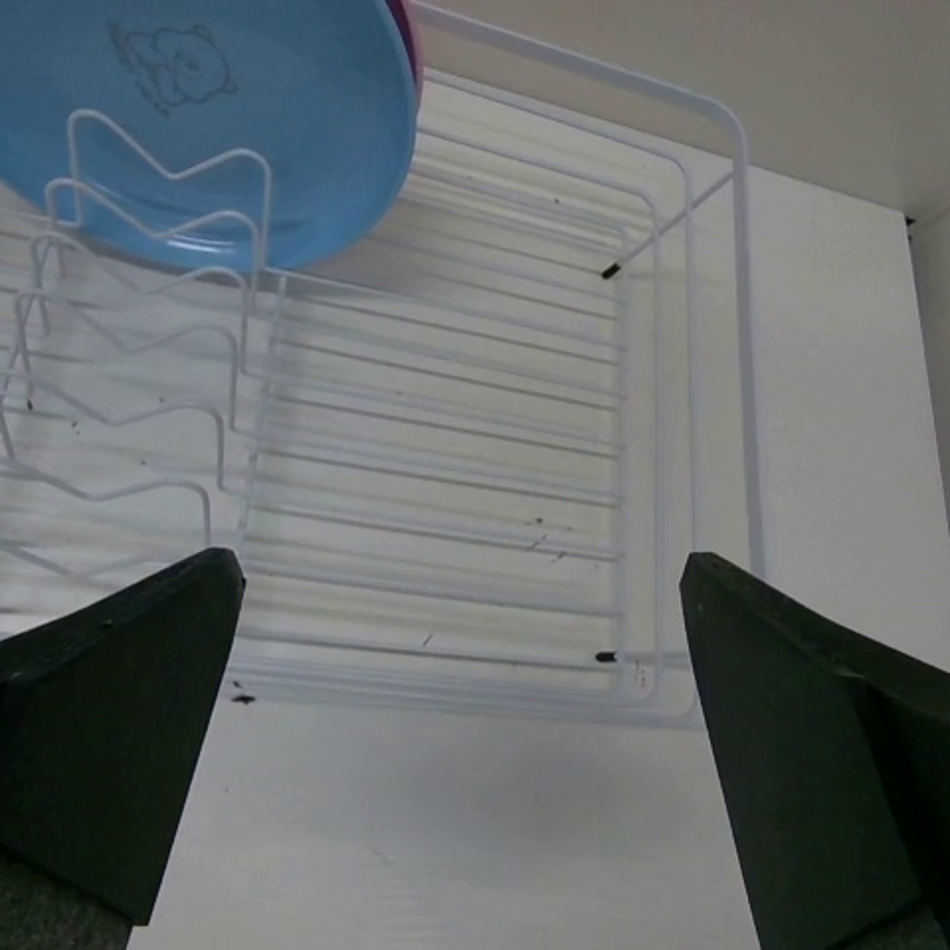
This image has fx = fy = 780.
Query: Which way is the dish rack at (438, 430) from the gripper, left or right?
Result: left
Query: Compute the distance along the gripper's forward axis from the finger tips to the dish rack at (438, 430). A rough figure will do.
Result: 0.20 m
